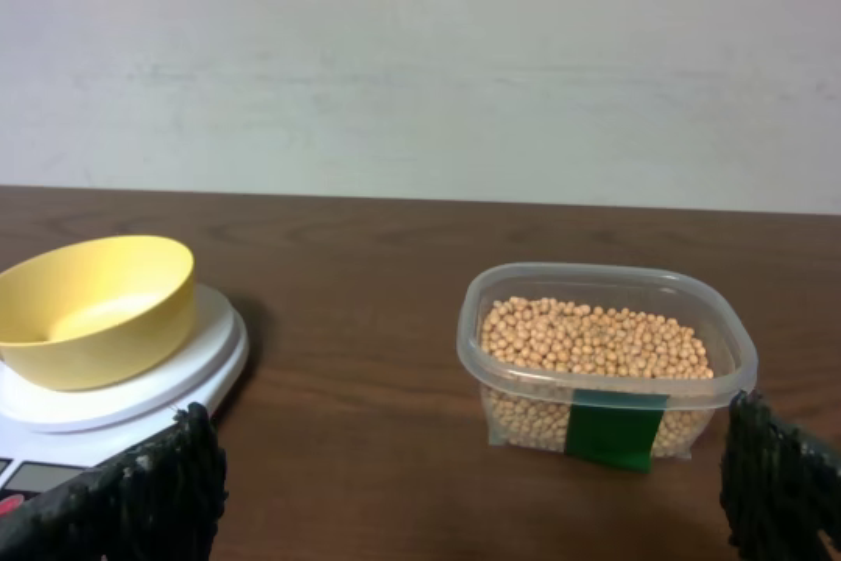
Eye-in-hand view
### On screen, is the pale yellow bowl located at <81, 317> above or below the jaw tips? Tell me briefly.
The pale yellow bowl located at <81, 317> appears above the jaw tips in the photo.

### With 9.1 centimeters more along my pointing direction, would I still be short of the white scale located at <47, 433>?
Yes.

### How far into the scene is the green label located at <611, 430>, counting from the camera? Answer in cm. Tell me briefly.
Looks like 27 centimeters.

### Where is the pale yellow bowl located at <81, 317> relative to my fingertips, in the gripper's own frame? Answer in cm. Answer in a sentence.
You'd move 26 centimeters to the left, 9 centimeters down and 22 centimeters forward.

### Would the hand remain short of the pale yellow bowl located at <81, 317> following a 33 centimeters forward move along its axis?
No.

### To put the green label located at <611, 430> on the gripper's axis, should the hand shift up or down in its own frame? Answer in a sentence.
In the end effector's frame, the vertical direction toward the green label located at <611, 430> is down.

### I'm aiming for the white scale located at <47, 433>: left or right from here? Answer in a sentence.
I'd say left.

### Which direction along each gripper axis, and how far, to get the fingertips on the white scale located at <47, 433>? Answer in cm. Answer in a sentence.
Using the gripper's own axes, the move from the fingertips to the white scale located at <47, 433> is 24 centimeters to the left, 13 centimeters down and 15 centimeters forward.

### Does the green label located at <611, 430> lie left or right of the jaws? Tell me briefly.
Confirmed: right.

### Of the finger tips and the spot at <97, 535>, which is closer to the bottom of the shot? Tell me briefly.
The spot at <97, 535> is nearer the bottom of the shot than the finger tips.

